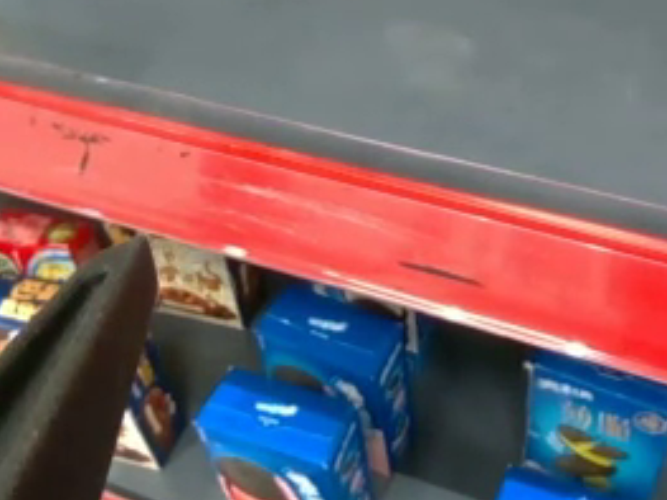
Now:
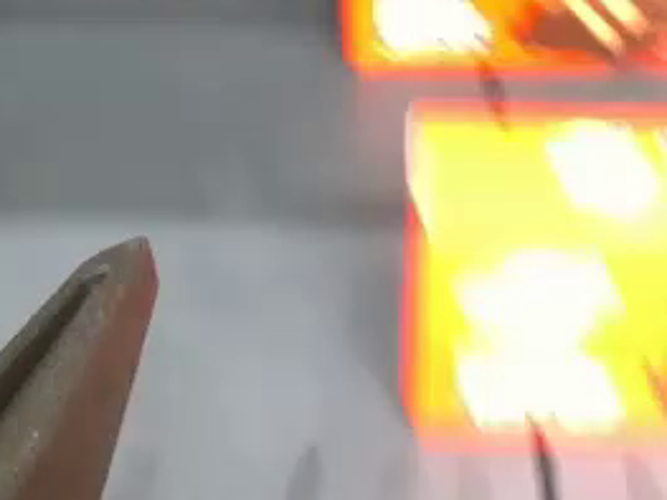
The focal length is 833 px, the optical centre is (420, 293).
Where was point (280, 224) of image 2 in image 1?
out of view
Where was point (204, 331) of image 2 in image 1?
[591, 29]
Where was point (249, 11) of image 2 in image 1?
out of view
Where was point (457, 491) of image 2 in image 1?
out of view
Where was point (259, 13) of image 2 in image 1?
out of view
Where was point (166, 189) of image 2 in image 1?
out of view
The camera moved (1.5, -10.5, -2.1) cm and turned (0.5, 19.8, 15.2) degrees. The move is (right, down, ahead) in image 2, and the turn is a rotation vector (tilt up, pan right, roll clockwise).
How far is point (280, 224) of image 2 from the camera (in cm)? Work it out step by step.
In image 1: out of view, so can't triangulate
Depth by eye: about 35.3 cm
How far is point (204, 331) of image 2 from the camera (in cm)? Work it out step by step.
In image 1: (591, 29)
Lens distortion: small
Corrected for the turn = (591, 29) rotated by (-0.5, -19.8, -15.2) degrees = (229, 39)
Parallax in y = 39 - 331 = -292 px
Pixels from centre = 39 - 293 = -254 px
Depth = (focal length * move down - pixels from centre * move ahead) / parallax = (833 * (-10.5) - (-254) * (-2.1)) / (-292) = (-8746.5 - 533.4) / (-292) = -9279.9 / (-292) = 31.8 cm
